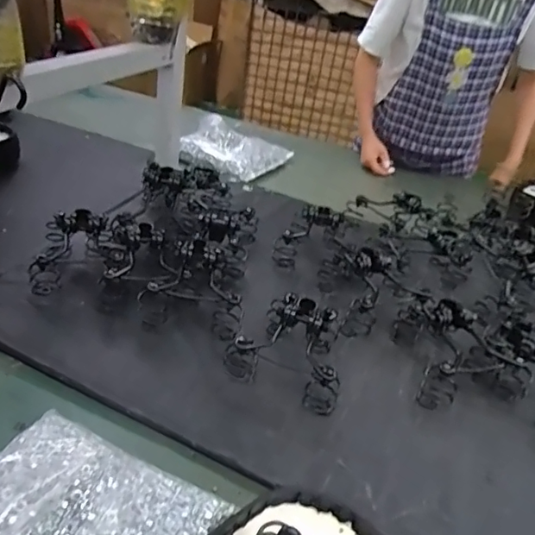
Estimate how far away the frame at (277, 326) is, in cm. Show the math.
Endpoints: (226, 347), (338, 397)
Actual size ≈ 16.7 cm
Size in the image = sqrt((338 - 226)^2 + (397 - 347)^2) = 123 px
Focal length ≈ 510 px
Distance from the camera = focal length * actual size / size in the image = 510 * 16.7 / 123 = 69.2 cm
